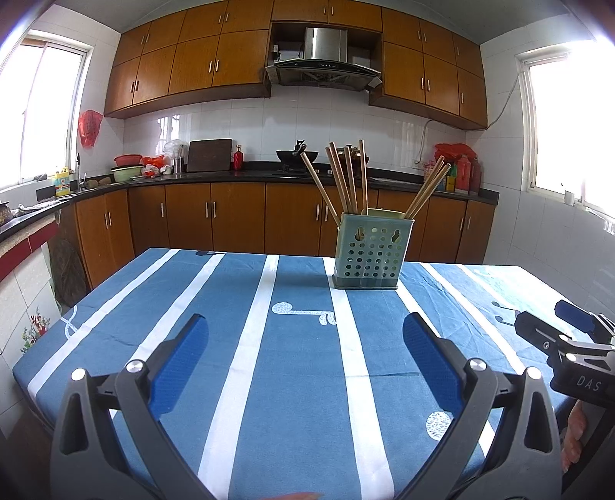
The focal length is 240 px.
Input: How far away does the blue striped tablecloth at column 296, row 346 sit from the point where this was shot?
Output: about 279 mm
Input: Give the 3D distance separating the surface at column 187, row 237 and the blue striped tablecloth at column 296, row 346.
Output: about 1537 mm
Input: Distance from camera to the surface at column 296, row 259: does it exceed 300 mm? (Y/N)
Output: Y
Input: From the camera's viewpoint, is the green perforated utensil holder at column 369, row 250 closer in than the table run wooden kitchen cabinets at column 231, row 215? (Y/N)
Output: Y
Input: What distance separates the green perforated utensil holder at column 369, row 250 from the table run wooden kitchen cabinets at column 231, row 215?
Output: about 1284 mm
Input: How far off is the surface at column 187, row 237 from whoever took this picture?
Output: about 1544 mm
Input: Given the surface at column 231, row 445 and the surface at column 194, row 192, return the one farther from the camera.
Output: the surface at column 194, row 192
Input: Distance of the surface at column 168, row 385 from the lens?
Output: about 64 mm
